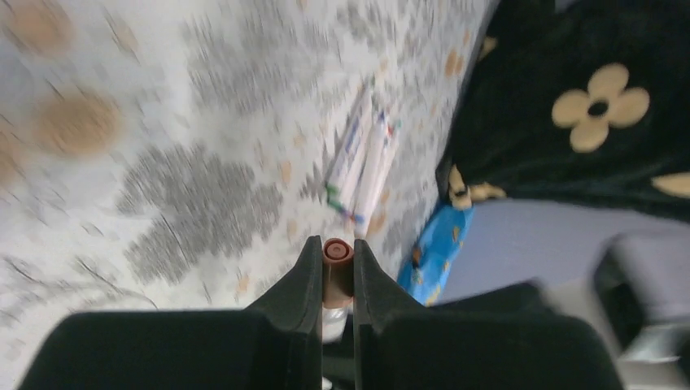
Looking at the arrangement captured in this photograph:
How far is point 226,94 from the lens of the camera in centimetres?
20.4

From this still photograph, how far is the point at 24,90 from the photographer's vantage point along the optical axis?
13.0 centimetres

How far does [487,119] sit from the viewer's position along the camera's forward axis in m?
0.55

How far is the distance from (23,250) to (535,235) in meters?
0.80

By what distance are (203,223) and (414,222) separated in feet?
1.44

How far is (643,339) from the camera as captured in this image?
13.6 cm

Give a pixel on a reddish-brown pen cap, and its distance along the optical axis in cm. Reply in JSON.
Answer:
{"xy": [338, 250], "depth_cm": 12.6}

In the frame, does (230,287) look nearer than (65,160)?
No

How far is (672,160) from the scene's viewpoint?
0.45 meters

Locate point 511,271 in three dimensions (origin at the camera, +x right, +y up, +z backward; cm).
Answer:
(36.4, -16.2, -77.1)

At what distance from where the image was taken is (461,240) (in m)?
0.68

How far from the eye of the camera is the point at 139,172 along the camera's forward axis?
177mm

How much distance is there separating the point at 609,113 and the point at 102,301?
584mm

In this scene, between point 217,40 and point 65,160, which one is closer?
point 65,160

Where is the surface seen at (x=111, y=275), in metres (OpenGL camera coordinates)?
(-0.125, -0.041, -0.183)

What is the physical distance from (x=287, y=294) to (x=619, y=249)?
5.72 inches

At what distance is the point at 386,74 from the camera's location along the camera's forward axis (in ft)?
1.15

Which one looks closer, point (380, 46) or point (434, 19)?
point (380, 46)
